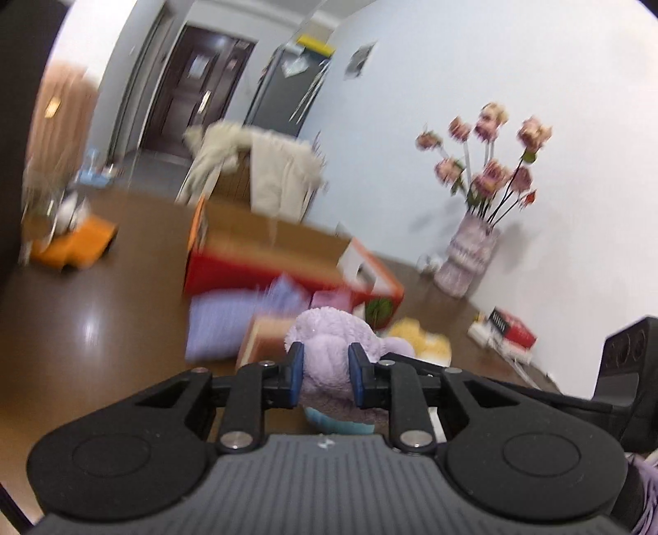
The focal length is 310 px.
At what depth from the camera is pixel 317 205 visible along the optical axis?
202.1 centimetres

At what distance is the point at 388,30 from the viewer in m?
1.613

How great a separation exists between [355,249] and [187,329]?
388 millimetres

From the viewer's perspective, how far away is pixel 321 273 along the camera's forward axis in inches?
23.08

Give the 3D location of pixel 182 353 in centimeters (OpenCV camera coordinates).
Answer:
(-14.5, 7.9, 27.5)

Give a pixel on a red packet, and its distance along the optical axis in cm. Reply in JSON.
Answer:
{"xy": [510, 328], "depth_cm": 60.0}

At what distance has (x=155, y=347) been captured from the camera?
0.263 m

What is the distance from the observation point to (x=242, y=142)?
3.460 ft

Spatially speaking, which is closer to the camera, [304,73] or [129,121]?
[304,73]

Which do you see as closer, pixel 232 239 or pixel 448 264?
pixel 232 239

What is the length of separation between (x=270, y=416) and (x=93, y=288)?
0.250 meters

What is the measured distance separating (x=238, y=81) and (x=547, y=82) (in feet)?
13.509

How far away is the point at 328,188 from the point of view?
1922 mm

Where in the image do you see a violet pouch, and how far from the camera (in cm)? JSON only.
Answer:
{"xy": [221, 324], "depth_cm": 29.9}

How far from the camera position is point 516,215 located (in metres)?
0.756

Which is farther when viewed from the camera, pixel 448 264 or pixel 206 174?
pixel 206 174

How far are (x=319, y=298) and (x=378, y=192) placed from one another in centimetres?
115.9

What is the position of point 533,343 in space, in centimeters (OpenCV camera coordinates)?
(49.3, 16.5, 60.6)

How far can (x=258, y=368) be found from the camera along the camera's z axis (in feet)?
0.322

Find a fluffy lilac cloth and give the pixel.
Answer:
(329, 338)
